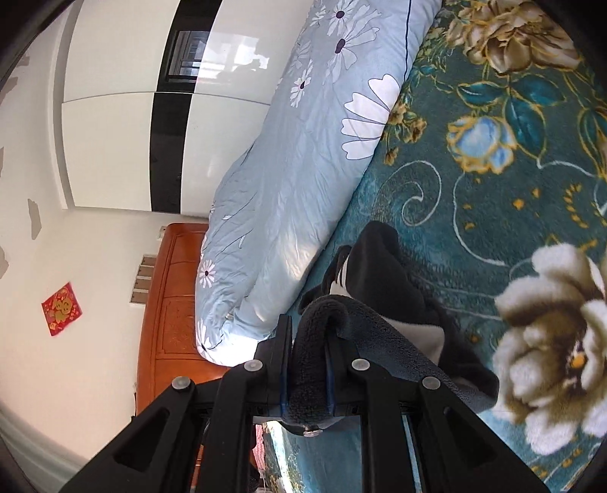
**Question:** What's the camera depth reading for the spot at (359, 168)?
**Answer:** 33.6 centimeters

**Question:** What's the camera depth reading for the spot at (379, 280)?
**Answer:** 21.0 centimeters

**Question:** What's the camera depth reading for the spot at (290, 259)?
**Answer:** 53.0 centimeters

**Question:** What's the camera depth reading for the orange wooden headboard at (171, 303)?
**Answer:** 120.1 centimeters

